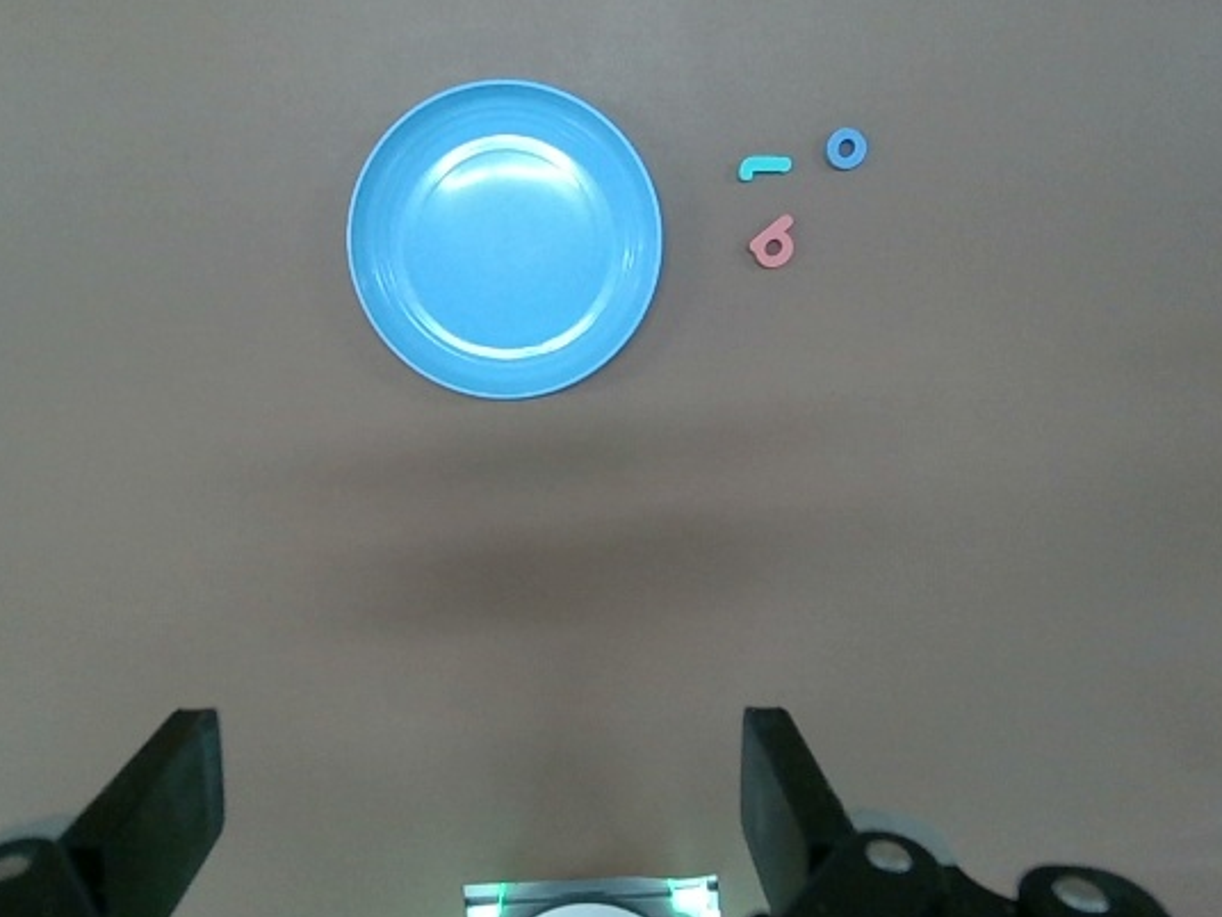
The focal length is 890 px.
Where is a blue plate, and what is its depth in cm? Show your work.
Pixel: (504, 211)
Edge pixels: (433, 97), (576, 382)
Size in the image = sqrt((576 - 433)^2 + (382 - 97)^2) = 319 px
Physical size ≈ 19.9 cm
Distance = focal length * physical size / size in the image = 890 * 19.9 / 319 = 55.5 cm
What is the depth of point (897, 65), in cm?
55.1
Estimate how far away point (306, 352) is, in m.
0.595
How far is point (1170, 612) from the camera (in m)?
0.615
